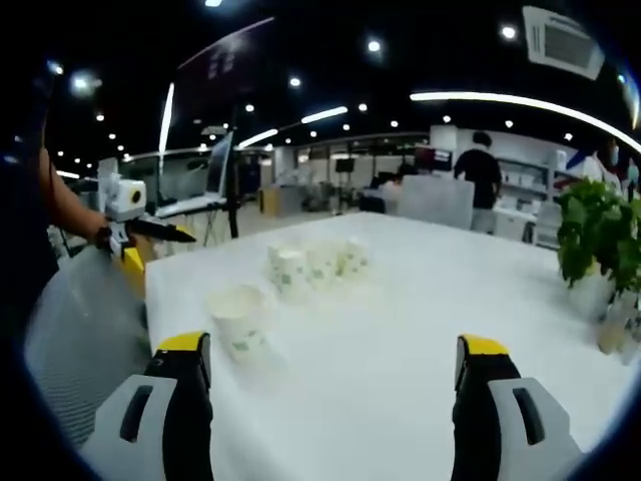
the surface at (412, 252) camera distance = 0.624 m.
larger camera distance the surface at (182, 209) or the surface at (353, 145) = The surface at (353, 145).
distance camera to the surface at (211, 165) = 0.818 m.
closer: the surface at (505, 322) or the surface at (395, 409) = The surface at (395, 409).
depth to the surface at (311, 125) = 4.937 m.
